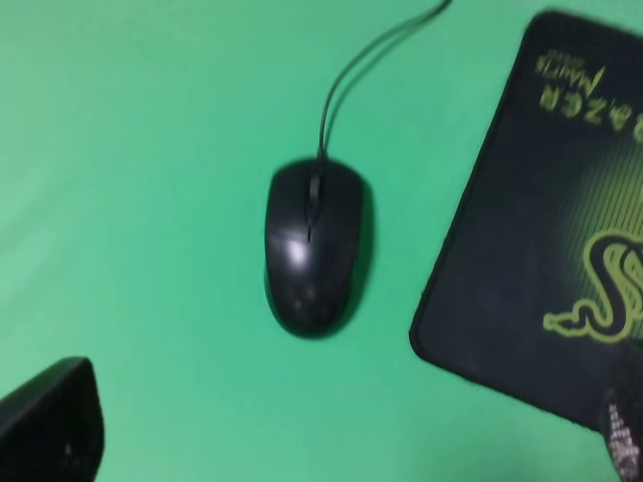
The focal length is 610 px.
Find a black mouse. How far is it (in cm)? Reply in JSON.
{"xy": [315, 200], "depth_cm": 35.7}
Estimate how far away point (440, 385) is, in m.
0.371
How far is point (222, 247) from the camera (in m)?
0.392
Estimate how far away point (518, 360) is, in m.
0.368
